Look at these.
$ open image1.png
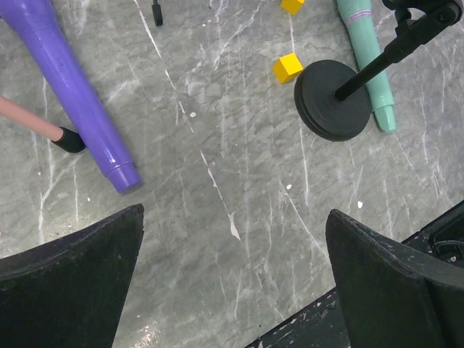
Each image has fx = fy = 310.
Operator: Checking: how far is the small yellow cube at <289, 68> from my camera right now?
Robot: The camera is separated from the small yellow cube at <289, 68> by 387 mm.
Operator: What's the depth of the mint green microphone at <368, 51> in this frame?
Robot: The distance between the lens and the mint green microphone at <368, 51> is 431 mm.
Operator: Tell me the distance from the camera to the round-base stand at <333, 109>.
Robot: The camera is separated from the round-base stand at <333, 109> by 404 mm.
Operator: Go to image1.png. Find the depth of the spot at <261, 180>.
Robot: The camera sees the spot at <261, 180> at a depth of 372 mm.
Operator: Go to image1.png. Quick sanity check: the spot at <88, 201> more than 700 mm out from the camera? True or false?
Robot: false
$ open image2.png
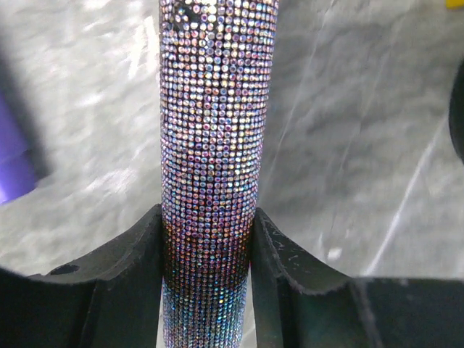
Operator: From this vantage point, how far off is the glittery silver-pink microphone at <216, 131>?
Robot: The camera sees the glittery silver-pink microphone at <216, 131> at a depth of 100 mm.
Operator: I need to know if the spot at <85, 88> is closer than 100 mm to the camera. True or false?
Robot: false
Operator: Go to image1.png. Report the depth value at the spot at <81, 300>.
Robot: The spot at <81, 300> sits 96 mm from the camera.
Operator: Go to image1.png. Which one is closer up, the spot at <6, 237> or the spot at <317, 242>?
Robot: Comparing the spot at <6, 237> with the spot at <317, 242>, the nearer to the camera is the spot at <6, 237>.
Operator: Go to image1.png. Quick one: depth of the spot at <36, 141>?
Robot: The spot at <36, 141> sits 309 mm from the camera.
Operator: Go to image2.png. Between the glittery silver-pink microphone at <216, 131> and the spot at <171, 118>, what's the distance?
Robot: The glittery silver-pink microphone at <216, 131> and the spot at <171, 118> are 16 mm apart.
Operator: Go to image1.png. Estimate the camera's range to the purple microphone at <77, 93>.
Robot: The z-distance from the camera to the purple microphone at <77, 93> is 300 mm.
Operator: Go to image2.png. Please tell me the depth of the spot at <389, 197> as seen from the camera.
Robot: Measured from the camera, the spot at <389, 197> is 177 mm away.
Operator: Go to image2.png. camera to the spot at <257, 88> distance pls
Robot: The spot at <257, 88> sits 102 mm from the camera.
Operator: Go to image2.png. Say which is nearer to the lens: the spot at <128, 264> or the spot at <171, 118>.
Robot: Between the spot at <128, 264> and the spot at <171, 118>, the lens is nearest to the spot at <128, 264>.
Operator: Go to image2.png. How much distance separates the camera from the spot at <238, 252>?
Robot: Looking through the camera, the spot at <238, 252> is about 121 mm away.
